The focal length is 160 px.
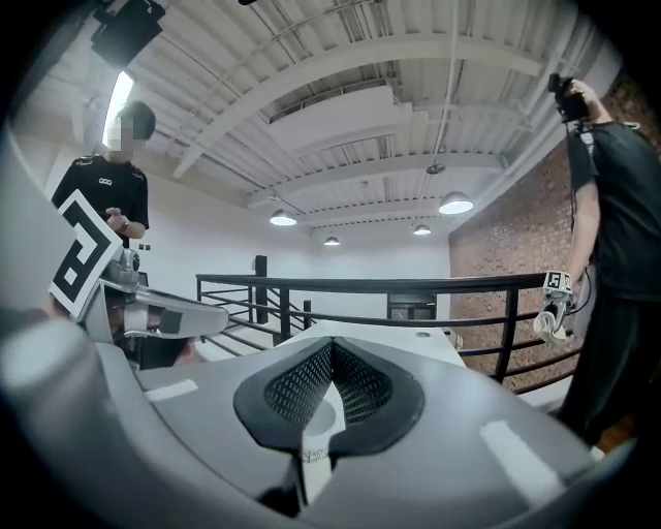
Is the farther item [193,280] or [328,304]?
[328,304]

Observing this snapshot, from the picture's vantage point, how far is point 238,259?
3846 millimetres

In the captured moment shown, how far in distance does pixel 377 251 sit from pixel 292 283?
563.3 cm

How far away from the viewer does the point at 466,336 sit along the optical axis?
3485 millimetres

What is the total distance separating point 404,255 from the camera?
19.059ft

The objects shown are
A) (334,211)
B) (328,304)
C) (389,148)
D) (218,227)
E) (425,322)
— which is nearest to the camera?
(425,322)

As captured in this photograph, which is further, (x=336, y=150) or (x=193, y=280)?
(x=193, y=280)

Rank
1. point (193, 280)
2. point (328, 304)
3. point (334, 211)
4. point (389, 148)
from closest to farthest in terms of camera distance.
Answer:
point (389, 148), point (193, 280), point (334, 211), point (328, 304)

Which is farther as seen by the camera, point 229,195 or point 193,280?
point 229,195

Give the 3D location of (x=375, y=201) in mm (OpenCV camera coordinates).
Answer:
(1349, -1821, 4510)

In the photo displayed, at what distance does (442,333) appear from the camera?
1.765 ft

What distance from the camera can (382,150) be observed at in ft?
7.475

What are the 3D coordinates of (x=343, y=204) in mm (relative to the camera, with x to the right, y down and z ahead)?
(380, -1812, 4743)

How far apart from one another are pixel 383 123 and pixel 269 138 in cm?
175.3

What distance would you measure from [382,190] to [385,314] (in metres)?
4.549

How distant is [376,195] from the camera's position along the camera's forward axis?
4.094 meters

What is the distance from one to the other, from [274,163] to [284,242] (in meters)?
3.172

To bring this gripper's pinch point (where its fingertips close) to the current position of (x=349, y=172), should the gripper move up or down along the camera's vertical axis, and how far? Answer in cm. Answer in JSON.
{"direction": "up", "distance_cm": 175.0}

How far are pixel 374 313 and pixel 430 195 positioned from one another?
4.629 metres

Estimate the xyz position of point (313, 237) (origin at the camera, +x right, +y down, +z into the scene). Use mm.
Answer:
(-852, -1157, 7321)

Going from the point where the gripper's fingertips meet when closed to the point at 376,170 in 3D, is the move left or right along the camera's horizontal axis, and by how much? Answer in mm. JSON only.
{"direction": "right", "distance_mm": 813}

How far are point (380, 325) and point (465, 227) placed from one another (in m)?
5.022

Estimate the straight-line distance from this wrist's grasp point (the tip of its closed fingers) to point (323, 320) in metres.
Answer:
0.776

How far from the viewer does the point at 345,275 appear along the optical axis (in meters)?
6.669

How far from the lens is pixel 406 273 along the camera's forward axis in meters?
5.745

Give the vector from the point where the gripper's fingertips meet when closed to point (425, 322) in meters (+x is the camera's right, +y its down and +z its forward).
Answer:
(0.487, 0.263, 0.593)

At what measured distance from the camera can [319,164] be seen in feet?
9.113
